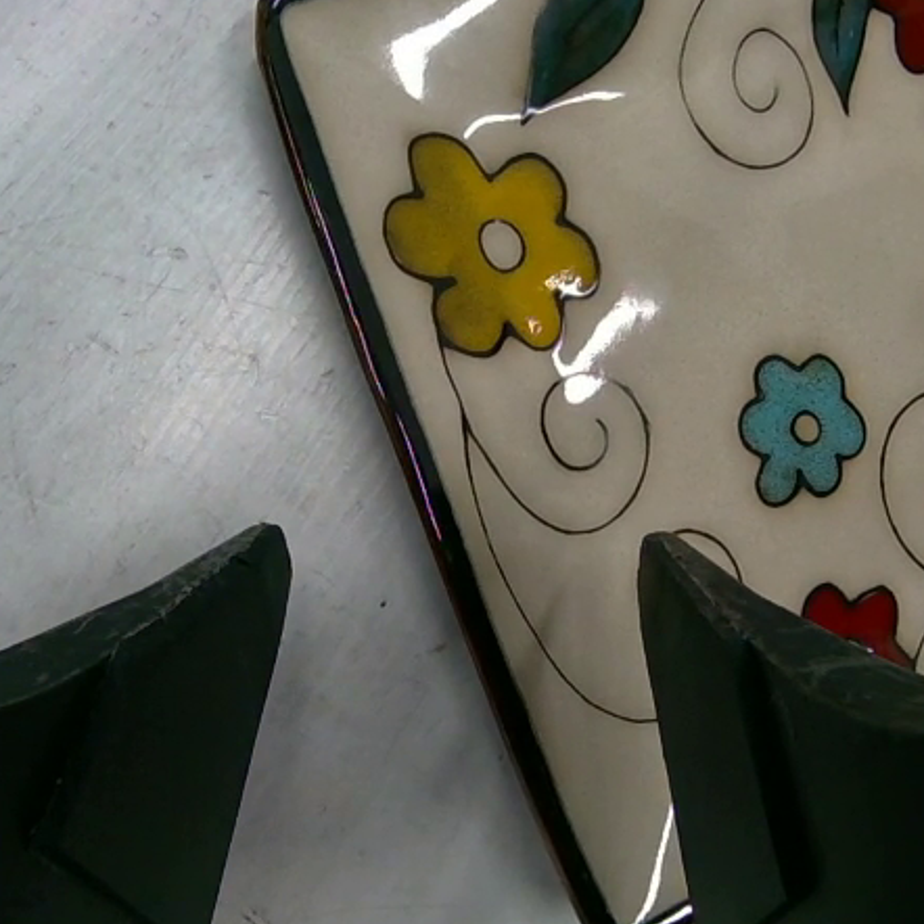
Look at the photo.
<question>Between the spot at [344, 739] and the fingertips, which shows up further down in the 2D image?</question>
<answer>the spot at [344, 739]</answer>
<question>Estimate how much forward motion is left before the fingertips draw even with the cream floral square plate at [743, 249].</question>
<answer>8.0 cm</answer>
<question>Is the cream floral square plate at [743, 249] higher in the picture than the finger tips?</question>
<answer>yes</answer>
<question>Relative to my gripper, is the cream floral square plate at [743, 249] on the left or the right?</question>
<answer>right</answer>
